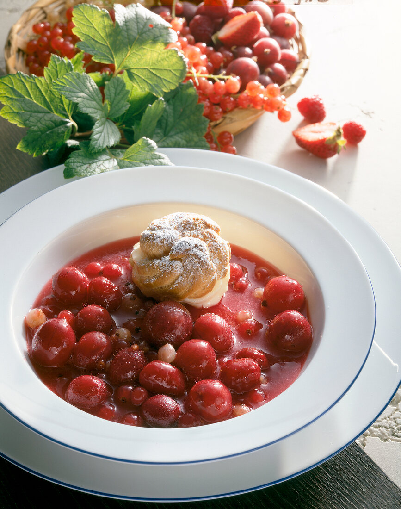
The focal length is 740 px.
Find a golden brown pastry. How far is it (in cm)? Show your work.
Position in the image: (182, 260)
Edge pixels: (133, 247), (228, 272)
Size in pixels = sqrt((228 - 133)**2 + (272 - 247)**2) = 98 px
True size ~ 5.3 cm
Depth = focal length * true size / size in pixels = 740 * 5.3 / 98 = 40.0 cm
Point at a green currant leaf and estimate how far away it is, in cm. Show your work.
Position in the image: (132, 45)
Edge pixels: (74, 9), (183, 77)
Size in pixels = sqrt((183 - 74)**2 + (77 - 9)**2) = 128 px
True size ~ 8.1 cm
Depth = focal length * true size / size in pixels = 740 * 8.1 / 128 = 46.8 cm
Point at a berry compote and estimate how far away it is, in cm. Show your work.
Position in the image: (167, 343)
Edge pixels: (27, 339), (310, 345)
Size in pixels = sqrt((310 - 27)**2 + (345 - 339)**2) = 283 px
True size ~ 14.4 cm
Depth = focal length * true size / size in pixels = 740 * 14.4 / 283 = 37.7 cm
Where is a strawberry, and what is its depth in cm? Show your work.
Position in the image: (320, 139)
Edge pixels: (293, 135), (346, 142)
Size in pixels = sqrt((346 - 293)**2 + (142 - 135)**2) = 53 px
True size ~ 3.7 cm
Depth = focal length * true size / size in pixels = 740 * 3.7 / 53 = 51.7 cm
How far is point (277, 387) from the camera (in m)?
0.37
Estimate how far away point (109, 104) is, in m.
0.45
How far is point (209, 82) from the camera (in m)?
0.50
